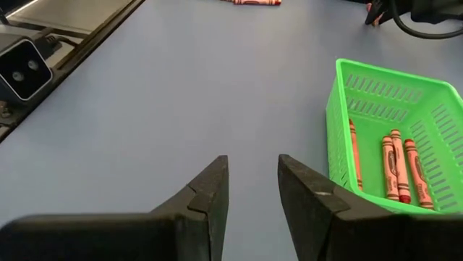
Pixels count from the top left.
After mirroring the image top-to-bottom, is the red crayon at (402, 177) on the left or right side?
Answer:
Right
To spot the orange crayon at (410, 147) near the end of an edge-to-edge sweep of the photo, should the sweep begin at the right or left edge?
Answer:
Left
From the camera's view, if a tape measure were pulled out from the red crayon at (402, 177) to reach the gripper, which way would it extend, right or left?
Answer:
Left
